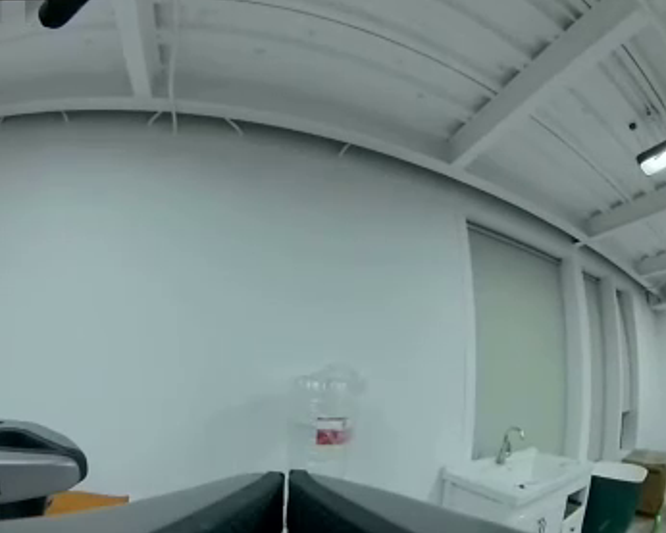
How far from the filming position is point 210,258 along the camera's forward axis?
1.388m

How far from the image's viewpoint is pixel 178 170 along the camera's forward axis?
150.5 centimetres

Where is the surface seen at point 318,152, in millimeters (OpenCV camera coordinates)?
(-82, -729, 1870)

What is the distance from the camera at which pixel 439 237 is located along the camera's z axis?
1980 mm

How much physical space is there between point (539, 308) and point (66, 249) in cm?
356.6

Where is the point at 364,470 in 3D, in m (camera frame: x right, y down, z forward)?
(0.195, 1.041, 1.274)

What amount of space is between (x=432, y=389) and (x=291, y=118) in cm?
176.1

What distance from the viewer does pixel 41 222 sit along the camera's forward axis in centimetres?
113.6

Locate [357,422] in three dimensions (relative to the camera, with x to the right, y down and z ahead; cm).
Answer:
(14.1, 78.9, 135.1)

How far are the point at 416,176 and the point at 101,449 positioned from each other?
8.233 ft

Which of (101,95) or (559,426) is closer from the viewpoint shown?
(101,95)

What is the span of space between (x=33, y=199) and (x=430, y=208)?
2462 millimetres

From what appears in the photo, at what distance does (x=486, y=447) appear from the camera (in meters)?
1.762

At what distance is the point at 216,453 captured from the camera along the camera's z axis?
3.521 ft

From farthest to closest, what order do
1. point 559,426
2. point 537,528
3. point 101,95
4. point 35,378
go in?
point 559,426 → point 101,95 → point 537,528 → point 35,378

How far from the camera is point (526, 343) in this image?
7.404 feet

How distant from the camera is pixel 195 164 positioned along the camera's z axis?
61.10 inches

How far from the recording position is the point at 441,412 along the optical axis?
5.074 feet

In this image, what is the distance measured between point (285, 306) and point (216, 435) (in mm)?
715

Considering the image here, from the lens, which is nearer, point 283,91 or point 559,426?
point 283,91

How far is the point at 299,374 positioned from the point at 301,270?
54.1cm

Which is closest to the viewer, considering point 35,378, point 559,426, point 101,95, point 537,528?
point 35,378
